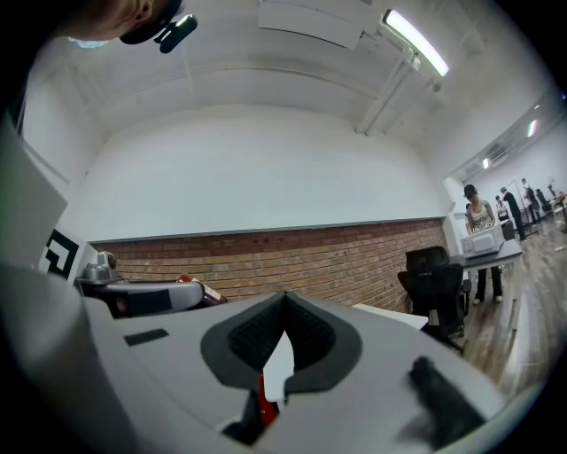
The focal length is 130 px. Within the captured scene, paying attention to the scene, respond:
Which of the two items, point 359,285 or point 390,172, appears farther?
point 390,172

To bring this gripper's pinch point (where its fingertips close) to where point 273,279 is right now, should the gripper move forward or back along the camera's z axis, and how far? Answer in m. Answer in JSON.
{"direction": "forward", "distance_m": 0.820}

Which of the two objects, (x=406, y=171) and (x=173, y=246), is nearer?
(x=173, y=246)

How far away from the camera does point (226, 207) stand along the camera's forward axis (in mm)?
894

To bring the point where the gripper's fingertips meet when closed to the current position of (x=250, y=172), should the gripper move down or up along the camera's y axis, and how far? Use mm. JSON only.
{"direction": "up", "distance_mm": 492}

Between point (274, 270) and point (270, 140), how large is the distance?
1.201 meters

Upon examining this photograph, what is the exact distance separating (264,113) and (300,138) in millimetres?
634

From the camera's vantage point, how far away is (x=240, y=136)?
115.4 centimetres

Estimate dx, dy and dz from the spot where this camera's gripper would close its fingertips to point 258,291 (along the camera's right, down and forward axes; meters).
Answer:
(-0.186, 0.405, 0.775)

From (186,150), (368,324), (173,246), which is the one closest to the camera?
(368,324)

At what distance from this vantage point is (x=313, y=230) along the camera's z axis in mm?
1110

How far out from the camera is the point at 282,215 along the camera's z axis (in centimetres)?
94.9

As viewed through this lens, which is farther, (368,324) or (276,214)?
(276,214)

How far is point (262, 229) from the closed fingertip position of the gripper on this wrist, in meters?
0.806

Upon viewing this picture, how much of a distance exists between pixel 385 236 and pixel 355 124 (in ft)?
5.872

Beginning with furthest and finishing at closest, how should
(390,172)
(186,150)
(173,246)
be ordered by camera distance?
(390,172) > (186,150) > (173,246)

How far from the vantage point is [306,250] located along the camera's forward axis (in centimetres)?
104.3

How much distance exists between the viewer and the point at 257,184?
0.995 metres

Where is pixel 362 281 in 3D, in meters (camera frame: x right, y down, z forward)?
(0.683, 0.487, 1.041)

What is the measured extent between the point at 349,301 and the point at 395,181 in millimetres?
1554

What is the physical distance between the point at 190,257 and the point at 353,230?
1.400 metres

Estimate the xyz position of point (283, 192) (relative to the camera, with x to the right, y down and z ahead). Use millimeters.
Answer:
(-13, -260, 1013)

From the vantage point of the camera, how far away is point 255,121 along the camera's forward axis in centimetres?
126.7

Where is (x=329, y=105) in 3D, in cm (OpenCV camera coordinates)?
(63.6, -177.8, 150.8)

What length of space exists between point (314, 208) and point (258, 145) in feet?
2.634

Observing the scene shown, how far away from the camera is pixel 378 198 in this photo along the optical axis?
1.209 metres

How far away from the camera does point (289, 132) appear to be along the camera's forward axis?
50.75 inches
